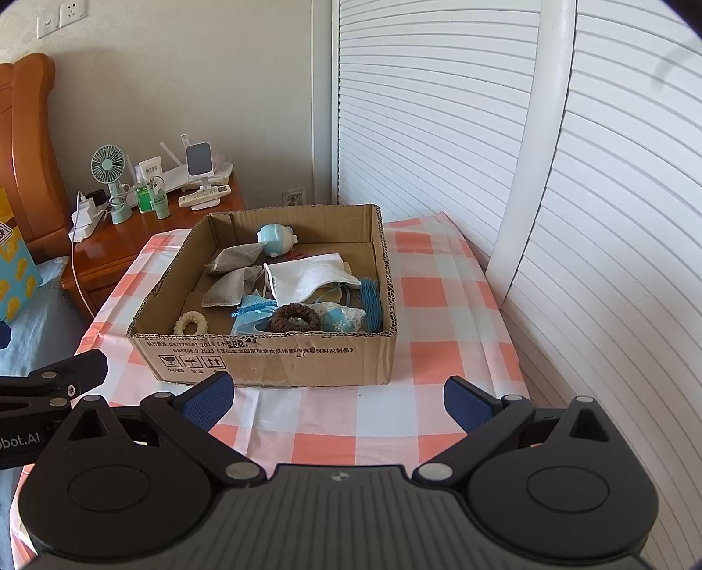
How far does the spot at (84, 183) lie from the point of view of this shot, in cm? 74.5 cm.
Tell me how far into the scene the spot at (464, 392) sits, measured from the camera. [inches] 4.4 in.
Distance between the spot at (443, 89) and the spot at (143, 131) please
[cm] 82.8 cm.
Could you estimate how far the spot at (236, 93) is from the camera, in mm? 797 mm.
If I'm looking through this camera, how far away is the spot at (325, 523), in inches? 1.7 in.
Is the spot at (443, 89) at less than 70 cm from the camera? Yes.
